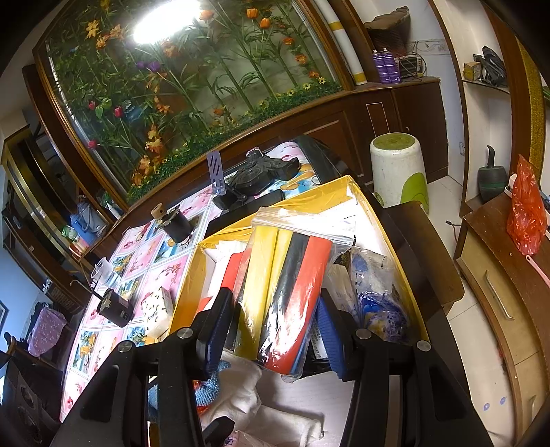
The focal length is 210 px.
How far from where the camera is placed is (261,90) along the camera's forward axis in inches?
41.78

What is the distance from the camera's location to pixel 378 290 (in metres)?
0.115

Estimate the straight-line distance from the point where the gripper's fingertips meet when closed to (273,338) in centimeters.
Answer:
3.3

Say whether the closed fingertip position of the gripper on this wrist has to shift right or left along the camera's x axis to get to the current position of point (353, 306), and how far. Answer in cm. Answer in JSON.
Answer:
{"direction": "right", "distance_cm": 5.1}

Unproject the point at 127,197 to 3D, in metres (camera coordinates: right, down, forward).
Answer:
(-1.177, -0.327, 1.410)

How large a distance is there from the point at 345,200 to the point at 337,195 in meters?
0.013

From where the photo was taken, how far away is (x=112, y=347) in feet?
0.956

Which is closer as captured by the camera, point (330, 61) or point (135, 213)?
point (330, 61)

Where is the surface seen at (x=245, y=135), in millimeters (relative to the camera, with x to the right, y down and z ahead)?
(-152, -595, 1130)

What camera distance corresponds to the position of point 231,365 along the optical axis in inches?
4.97

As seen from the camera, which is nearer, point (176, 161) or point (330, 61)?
point (330, 61)

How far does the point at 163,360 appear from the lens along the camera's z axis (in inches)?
2.32

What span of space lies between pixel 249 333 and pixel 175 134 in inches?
56.49

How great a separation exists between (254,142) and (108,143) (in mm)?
1136

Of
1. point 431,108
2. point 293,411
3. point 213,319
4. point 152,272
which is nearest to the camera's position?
point 213,319

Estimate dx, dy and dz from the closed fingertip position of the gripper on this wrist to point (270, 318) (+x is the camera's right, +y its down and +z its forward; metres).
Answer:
(-0.002, 0.006, -0.023)

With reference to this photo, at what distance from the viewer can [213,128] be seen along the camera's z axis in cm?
117.8

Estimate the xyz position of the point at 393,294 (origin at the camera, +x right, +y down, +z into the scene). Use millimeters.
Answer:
(75, 35, 111)

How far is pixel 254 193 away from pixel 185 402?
404 millimetres

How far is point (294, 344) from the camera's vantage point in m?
0.098

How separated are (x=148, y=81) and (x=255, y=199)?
1268 millimetres

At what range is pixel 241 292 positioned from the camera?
0.118m

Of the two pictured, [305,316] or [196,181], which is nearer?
[305,316]

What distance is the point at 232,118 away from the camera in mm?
1144

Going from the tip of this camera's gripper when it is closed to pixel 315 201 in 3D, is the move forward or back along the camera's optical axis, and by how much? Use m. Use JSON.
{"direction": "forward", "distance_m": 0.122}

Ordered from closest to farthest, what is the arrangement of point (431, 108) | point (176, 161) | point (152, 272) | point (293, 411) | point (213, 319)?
1. point (213, 319)
2. point (293, 411)
3. point (152, 272)
4. point (431, 108)
5. point (176, 161)

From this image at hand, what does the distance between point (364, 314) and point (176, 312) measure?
8.11 inches
